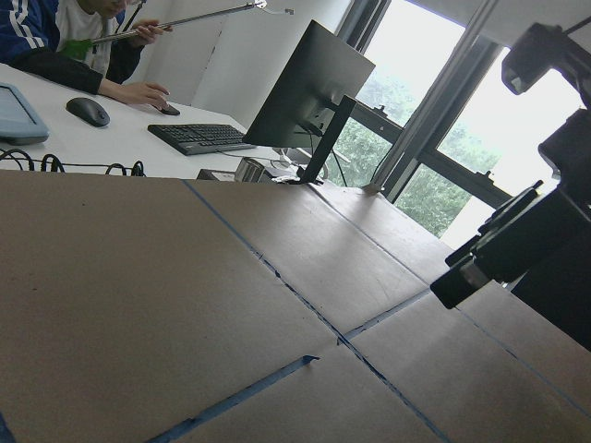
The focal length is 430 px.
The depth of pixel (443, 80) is 127 cm.
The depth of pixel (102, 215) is 55 cm.
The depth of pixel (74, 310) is 40 cm.
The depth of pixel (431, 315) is 80 cm.
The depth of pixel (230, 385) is 42 cm.
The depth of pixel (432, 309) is 82 cm.
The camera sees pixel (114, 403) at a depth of 34 cm.
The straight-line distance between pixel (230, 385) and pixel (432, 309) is 52 cm.
